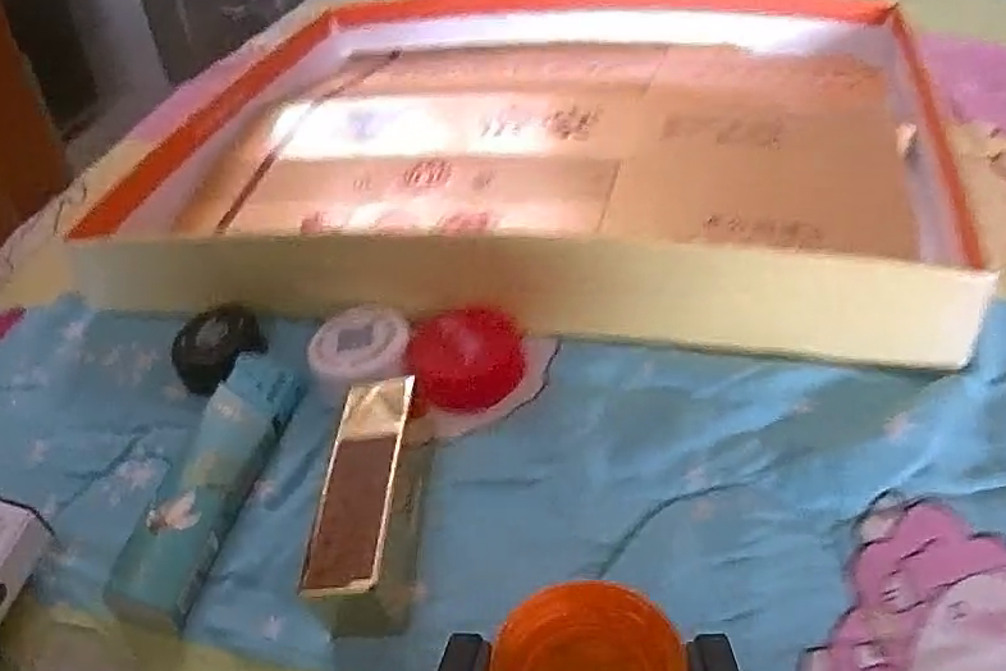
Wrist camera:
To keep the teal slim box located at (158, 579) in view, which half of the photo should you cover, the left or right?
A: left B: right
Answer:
B
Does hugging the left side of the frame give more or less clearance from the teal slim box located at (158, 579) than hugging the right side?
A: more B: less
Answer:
B
